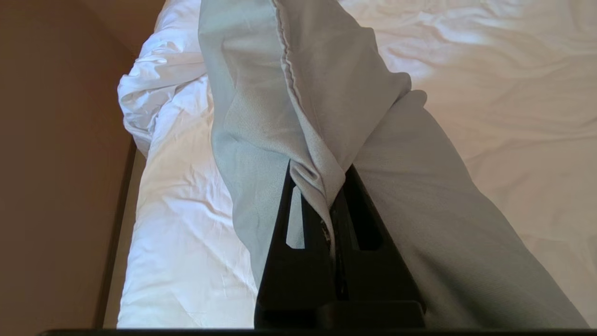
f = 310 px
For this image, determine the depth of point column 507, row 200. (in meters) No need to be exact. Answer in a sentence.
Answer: The range from the camera to point column 507, row 200 is 0.5 m.
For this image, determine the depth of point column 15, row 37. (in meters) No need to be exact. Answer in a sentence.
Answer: The range from the camera to point column 15, row 37 is 1.4 m.
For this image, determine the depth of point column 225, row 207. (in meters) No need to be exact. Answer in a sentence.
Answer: The range from the camera to point column 225, row 207 is 0.7 m.
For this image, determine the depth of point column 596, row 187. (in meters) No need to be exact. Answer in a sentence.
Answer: The range from the camera to point column 596, row 187 is 0.4 m.
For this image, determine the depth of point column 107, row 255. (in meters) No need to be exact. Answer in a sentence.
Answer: The range from the camera to point column 107, row 255 is 1.5 m.
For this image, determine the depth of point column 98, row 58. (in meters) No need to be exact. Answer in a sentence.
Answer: The range from the camera to point column 98, row 58 is 1.9 m.
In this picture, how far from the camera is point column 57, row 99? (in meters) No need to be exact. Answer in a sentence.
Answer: Looking through the camera, point column 57, row 99 is about 1.5 m away.
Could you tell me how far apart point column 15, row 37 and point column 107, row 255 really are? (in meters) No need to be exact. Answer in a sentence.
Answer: The real-world distance between point column 15, row 37 and point column 107, row 255 is approximately 1.1 m.
